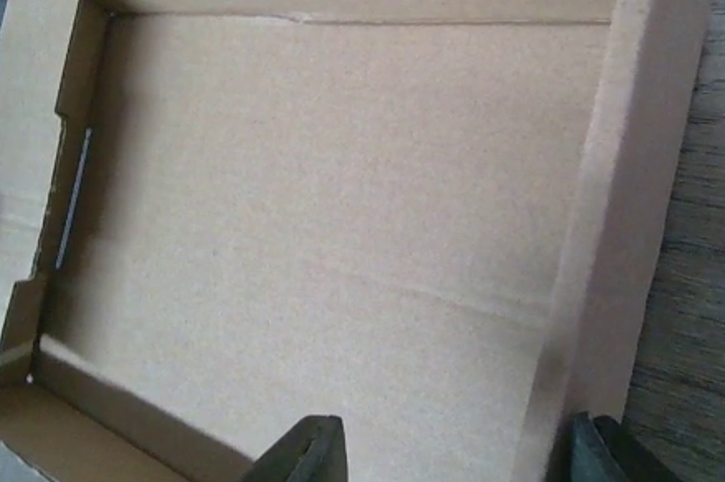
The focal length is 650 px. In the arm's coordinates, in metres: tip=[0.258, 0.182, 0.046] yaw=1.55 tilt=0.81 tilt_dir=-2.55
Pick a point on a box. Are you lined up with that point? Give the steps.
Box: at (341, 93)
Where the gripper would land if lowered straight down: (546, 431)
Offset right in the image ~ -0.050 m
Offset up in the image ~ 0.077 m
Image right, in the arm's axes = (cos(yaw), sin(yaw)) = (cos(1.55), sin(1.55)) = (0.021, 1.000)
Image up, in the arm's axes = (-sin(yaw), cos(yaw)) = (-1.000, 0.021)
Move = offset right * image right + offset up * image up = -0.050 * (0.021, 1.000) + 0.077 * (-1.000, 0.021) = (-0.078, -0.048) m
Goal = tip + move = (0.258, 0.182) + (-0.078, -0.048) = (0.180, 0.134) m
Distance to move = sqrt((-0.078)**2 + (-0.048)**2) = 0.092 m
Lined up (within 0.02 m)? 0.092 >= 0.02, so no
